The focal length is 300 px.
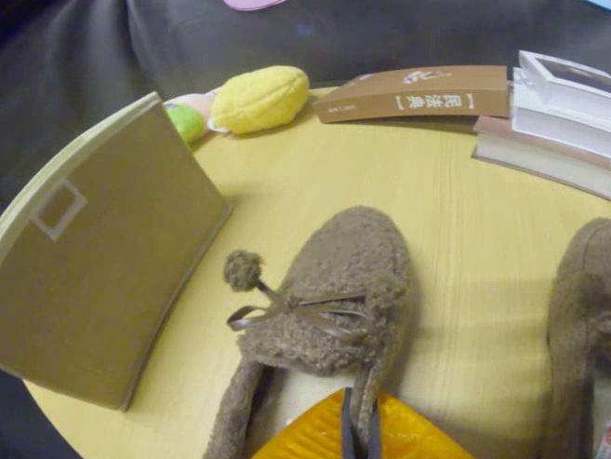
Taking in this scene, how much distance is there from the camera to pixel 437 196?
0.851 ft

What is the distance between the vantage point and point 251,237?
0.307 metres

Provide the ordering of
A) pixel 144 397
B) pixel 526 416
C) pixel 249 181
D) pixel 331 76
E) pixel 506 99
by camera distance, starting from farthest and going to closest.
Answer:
pixel 331 76, pixel 249 181, pixel 506 99, pixel 144 397, pixel 526 416

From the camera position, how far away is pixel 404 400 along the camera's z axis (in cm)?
15.1

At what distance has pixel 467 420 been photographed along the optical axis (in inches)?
4.99

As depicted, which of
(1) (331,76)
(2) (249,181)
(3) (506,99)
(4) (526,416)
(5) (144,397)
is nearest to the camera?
(4) (526,416)

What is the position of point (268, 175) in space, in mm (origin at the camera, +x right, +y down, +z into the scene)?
(-49, -79, 382)

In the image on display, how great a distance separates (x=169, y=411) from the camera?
0.639ft

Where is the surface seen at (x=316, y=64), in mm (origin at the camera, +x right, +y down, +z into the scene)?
(3, -472, 655)

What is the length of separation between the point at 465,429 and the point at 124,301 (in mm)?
277

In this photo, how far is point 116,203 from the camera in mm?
213

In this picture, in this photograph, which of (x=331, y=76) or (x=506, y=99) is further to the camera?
(x=331, y=76)

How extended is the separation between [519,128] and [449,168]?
100 mm

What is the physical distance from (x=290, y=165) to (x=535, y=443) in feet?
1.304

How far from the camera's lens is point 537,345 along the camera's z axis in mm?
139

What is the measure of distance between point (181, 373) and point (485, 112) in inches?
16.97

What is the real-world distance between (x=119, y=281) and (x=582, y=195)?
1.400 ft

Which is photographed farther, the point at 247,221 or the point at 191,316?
the point at 247,221

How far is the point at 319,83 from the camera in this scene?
0.692 metres

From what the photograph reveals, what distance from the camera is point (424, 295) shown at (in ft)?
0.648

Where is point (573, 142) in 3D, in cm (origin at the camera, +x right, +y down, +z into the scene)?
(26.3, -12.2, 21.3)

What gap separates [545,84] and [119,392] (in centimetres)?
54.2

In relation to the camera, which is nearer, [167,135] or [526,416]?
[526,416]
